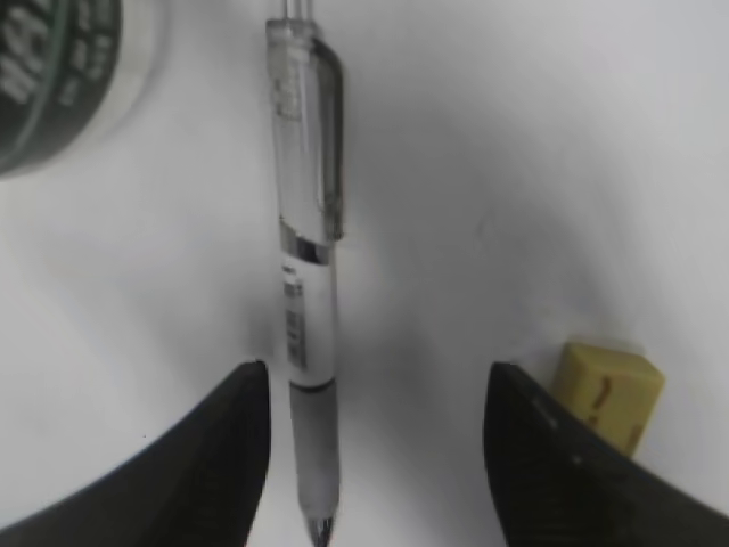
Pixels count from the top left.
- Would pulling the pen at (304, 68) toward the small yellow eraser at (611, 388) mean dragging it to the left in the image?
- no
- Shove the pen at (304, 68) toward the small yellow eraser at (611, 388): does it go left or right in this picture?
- right
